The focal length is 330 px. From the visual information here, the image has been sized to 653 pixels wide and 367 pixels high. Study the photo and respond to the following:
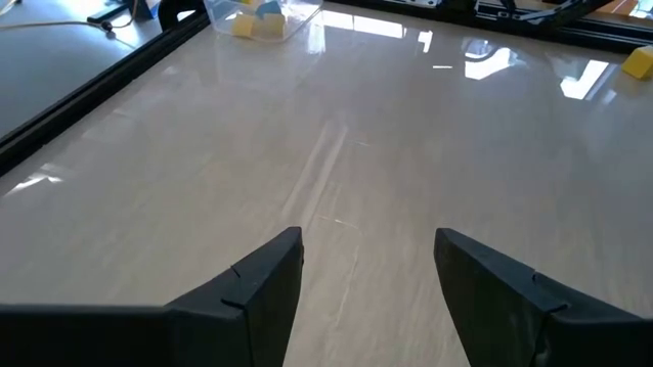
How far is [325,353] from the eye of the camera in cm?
21.3

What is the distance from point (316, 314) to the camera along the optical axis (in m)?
0.229

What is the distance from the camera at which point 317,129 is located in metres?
0.358

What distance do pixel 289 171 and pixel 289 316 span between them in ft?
0.762

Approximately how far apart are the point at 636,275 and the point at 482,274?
0.281 metres

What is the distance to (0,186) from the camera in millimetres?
291

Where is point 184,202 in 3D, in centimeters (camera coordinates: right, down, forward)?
(-12.3, 1.7, 28.8)

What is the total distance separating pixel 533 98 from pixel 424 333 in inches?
13.42

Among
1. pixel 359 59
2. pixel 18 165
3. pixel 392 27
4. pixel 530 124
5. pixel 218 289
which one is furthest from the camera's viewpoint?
pixel 392 27

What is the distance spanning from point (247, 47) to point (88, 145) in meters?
0.241

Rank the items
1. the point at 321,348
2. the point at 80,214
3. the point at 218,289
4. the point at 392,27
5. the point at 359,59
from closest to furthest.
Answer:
the point at 218,289
the point at 321,348
the point at 80,214
the point at 359,59
the point at 392,27

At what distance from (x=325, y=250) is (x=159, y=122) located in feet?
0.770

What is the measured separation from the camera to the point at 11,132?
314 millimetres

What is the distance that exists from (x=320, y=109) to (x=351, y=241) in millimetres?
175

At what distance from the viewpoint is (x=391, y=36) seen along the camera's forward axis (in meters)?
0.505

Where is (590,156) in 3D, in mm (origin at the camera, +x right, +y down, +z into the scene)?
(279, -28, 345)

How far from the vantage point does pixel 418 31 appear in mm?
518

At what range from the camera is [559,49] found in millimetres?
497

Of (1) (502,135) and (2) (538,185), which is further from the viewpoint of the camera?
(1) (502,135)

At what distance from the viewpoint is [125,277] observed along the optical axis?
24.1 centimetres

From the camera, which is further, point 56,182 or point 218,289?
point 56,182

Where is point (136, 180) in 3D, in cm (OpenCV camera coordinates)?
(-17.3, -0.3, 30.2)

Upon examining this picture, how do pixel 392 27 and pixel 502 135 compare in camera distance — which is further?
pixel 392 27
